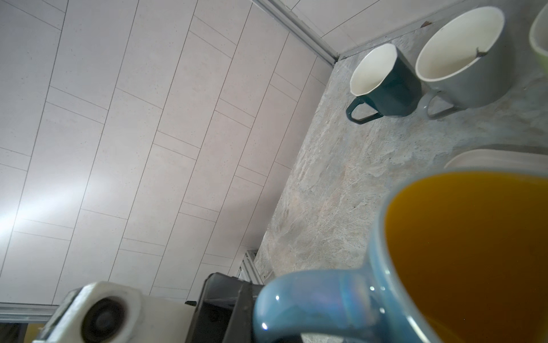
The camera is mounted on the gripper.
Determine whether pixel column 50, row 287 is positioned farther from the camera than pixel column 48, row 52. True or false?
true

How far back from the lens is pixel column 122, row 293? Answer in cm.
11.7 centimeters

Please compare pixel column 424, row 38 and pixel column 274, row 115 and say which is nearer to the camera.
pixel column 424, row 38

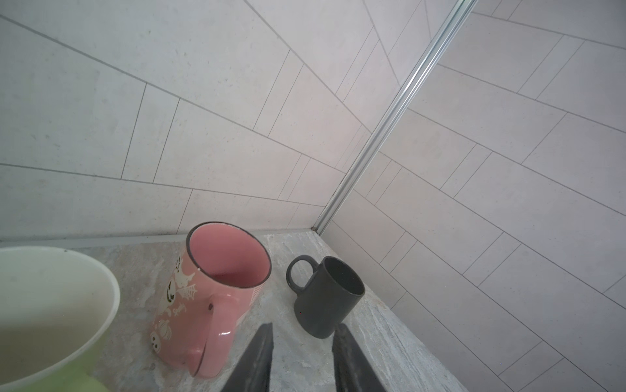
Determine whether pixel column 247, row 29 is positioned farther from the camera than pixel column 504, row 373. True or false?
false

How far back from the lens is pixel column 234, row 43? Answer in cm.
28.9 centimeters

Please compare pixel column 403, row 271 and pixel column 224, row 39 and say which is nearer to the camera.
pixel column 224, row 39

